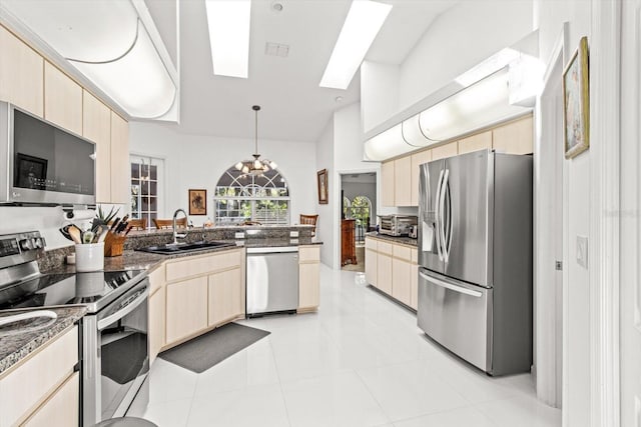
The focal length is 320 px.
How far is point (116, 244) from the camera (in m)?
2.445
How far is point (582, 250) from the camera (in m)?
1.270
